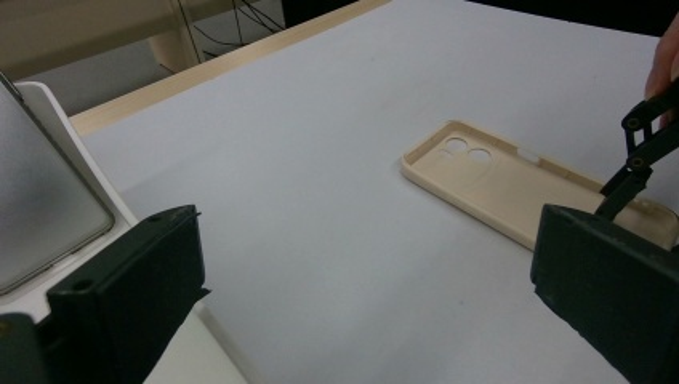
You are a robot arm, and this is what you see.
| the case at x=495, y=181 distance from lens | 266 mm |
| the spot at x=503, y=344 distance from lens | 180 mm |
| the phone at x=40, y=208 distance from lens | 217 mm |
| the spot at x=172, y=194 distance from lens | 270 mm |
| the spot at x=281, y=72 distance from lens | 408 mm |
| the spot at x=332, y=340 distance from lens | 186 mm |
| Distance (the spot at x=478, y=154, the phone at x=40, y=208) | 314 mm |
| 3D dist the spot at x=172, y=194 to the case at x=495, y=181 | 250 mm |
